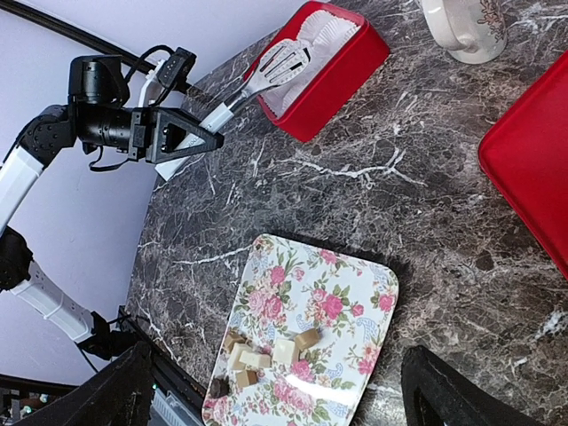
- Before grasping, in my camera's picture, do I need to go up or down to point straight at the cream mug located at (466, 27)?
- Up
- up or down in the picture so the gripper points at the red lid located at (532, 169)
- Up
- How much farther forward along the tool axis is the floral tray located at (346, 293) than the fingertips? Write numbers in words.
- Seven inches
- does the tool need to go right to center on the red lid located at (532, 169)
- Yes
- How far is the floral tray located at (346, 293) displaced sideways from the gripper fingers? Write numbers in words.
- Right by three inches
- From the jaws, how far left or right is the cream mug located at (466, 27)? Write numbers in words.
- Right by seven inches
